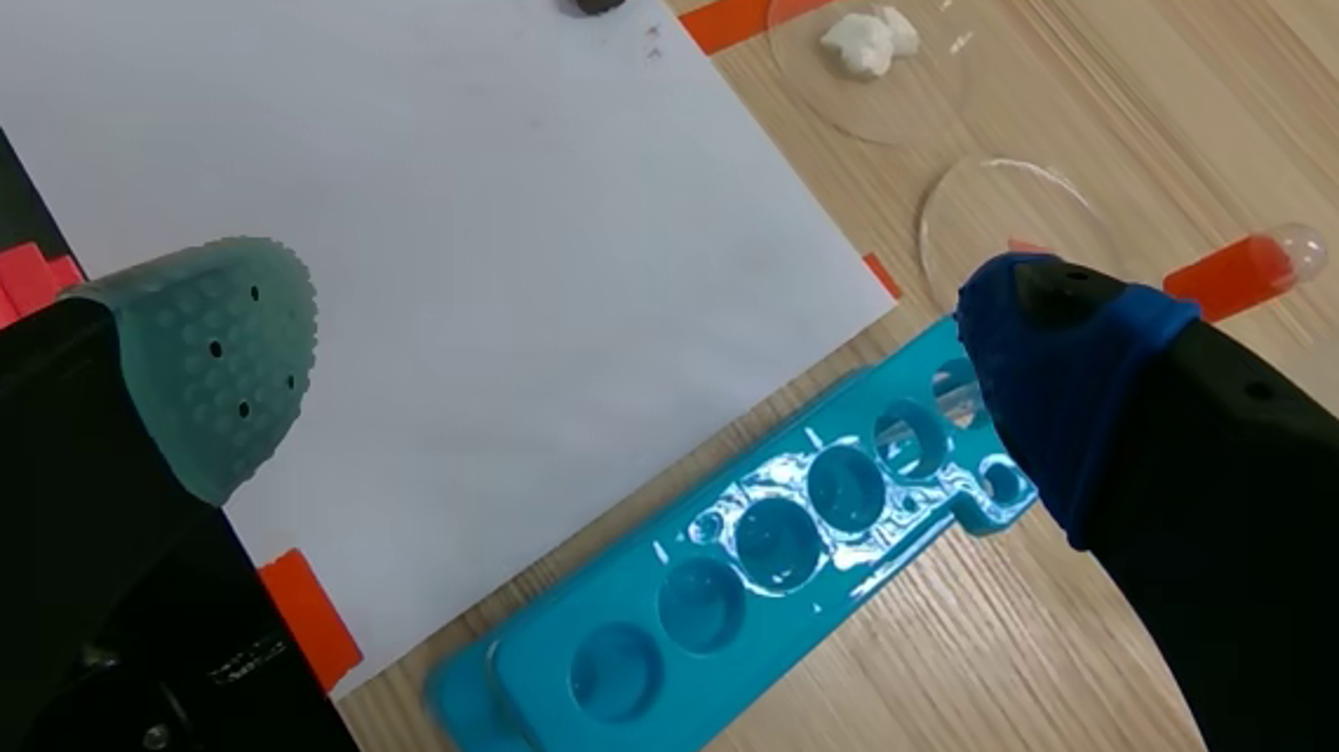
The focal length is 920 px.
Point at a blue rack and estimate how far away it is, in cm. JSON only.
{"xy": [759, 574], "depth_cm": 20.4}
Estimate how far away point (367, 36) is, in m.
0.308
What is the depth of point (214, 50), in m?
0.288
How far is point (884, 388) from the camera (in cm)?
23.2
